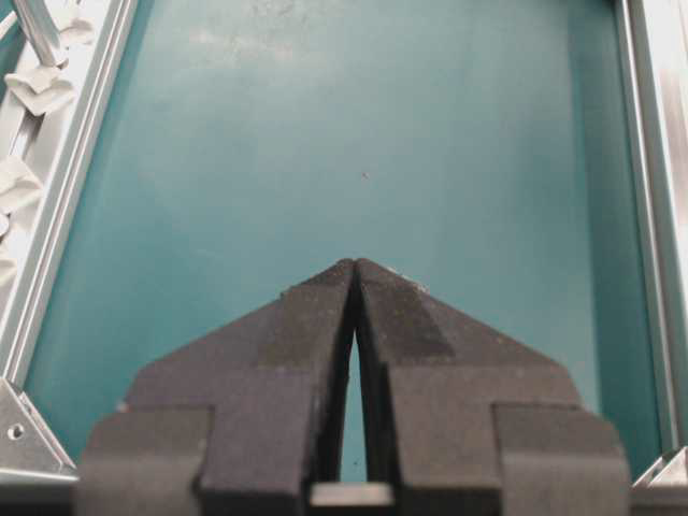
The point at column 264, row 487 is 8 in above the table.
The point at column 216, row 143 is 0 in above the table.
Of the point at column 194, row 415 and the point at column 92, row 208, the point at column 92, row 208 is lower.
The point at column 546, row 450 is 8 in above the table.
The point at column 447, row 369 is 7 in above the table.
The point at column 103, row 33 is 1 in above the table.
